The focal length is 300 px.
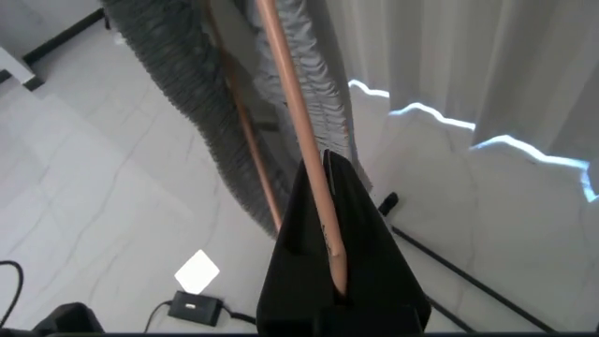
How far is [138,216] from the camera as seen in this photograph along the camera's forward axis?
1.535 meters

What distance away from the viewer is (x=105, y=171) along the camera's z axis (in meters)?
1.809

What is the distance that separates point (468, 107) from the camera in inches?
50.07

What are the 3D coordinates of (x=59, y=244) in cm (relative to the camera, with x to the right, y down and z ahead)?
(-126.1, 41.4, 157.7)

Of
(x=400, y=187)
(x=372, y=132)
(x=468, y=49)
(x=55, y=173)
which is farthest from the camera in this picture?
(x=55, y=173)

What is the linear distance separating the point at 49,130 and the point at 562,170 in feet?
10.287

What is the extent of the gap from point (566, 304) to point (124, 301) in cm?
161.6

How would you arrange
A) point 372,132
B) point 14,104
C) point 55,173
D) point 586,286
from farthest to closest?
point 14,104 > point 55,173 > point 372,132 > point 586,286

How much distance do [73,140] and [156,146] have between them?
79.2 cm

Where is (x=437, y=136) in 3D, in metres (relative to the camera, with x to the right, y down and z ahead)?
(0.637, -0.140, 1.359)

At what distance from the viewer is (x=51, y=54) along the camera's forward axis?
3139 millimetres

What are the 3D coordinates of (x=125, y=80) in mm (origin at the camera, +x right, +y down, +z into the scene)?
(-1356, -690, 2372)

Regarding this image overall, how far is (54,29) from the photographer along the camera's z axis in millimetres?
2987

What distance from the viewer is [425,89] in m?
1.373

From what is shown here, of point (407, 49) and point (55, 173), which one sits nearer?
point (407, 49)

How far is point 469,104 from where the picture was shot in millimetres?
1256

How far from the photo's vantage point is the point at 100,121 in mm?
2141

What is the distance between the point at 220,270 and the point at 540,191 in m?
1.277

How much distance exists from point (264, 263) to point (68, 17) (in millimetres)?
3441

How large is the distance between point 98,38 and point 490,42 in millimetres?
3454

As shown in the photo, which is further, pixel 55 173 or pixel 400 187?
pixel 55 173

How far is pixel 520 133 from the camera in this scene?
1.188 m

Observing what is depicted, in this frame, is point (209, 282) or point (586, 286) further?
point (209, 282)
